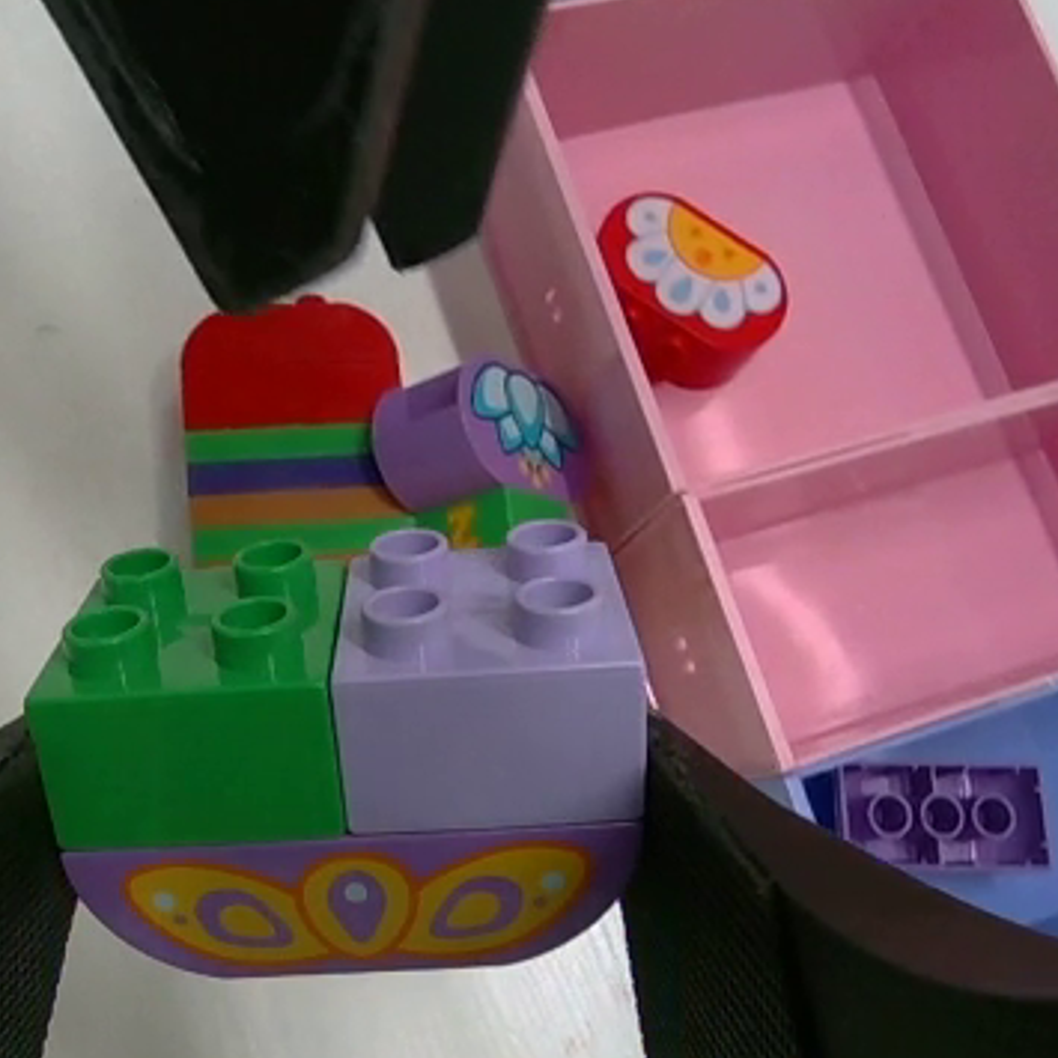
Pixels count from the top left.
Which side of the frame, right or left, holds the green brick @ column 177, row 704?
Left
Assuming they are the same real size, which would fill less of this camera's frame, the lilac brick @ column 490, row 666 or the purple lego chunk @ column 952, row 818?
The purple lego chunk
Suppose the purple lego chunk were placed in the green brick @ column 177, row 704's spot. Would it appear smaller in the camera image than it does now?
No
